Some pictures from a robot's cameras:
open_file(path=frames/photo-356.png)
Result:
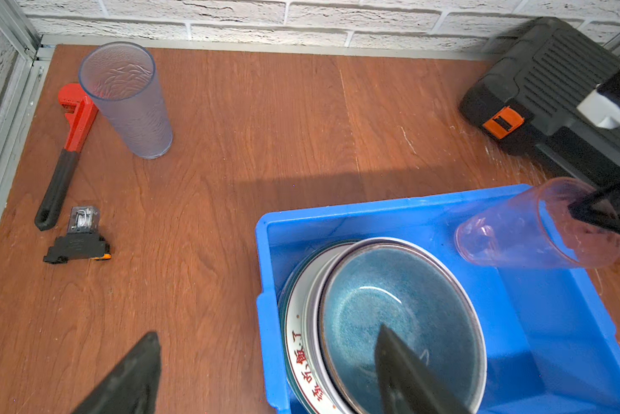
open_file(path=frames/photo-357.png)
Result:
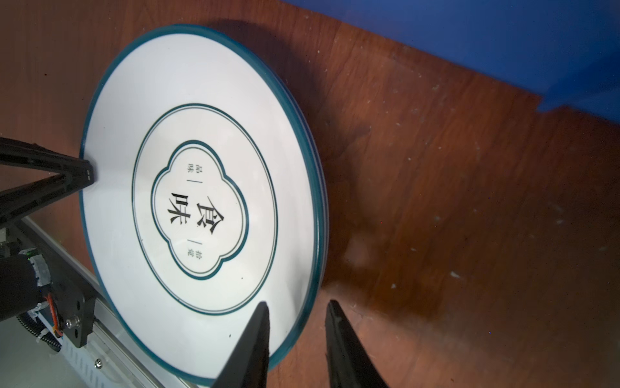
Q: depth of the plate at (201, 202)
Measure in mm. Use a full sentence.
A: The camera sees the plate at (201, 202) at a depth of 144mm.
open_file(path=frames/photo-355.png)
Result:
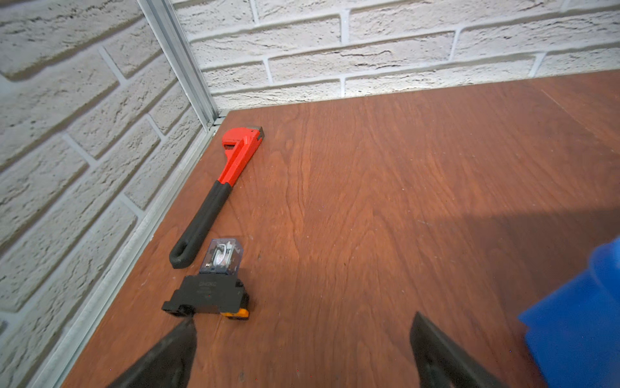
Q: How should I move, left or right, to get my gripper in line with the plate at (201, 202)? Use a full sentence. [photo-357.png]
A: To center on the plate at (201, 202), the arm must translate left.
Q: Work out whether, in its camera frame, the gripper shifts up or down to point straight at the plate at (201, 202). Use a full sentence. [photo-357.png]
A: To aim directly at the plate at (201, 202), the end effector must shift, in its own camera frame, up.
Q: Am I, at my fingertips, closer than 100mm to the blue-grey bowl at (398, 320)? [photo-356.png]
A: No
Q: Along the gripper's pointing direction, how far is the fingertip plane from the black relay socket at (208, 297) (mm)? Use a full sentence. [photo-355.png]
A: Projected onto the approach axis, the distance from the fingertips to the black relay socket at (208, 297) comes to 71mm.
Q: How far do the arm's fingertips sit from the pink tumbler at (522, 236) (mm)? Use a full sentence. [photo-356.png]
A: The straight-line distance between the gripper tips and the pink tumbler at (522, 236) is 342mm.
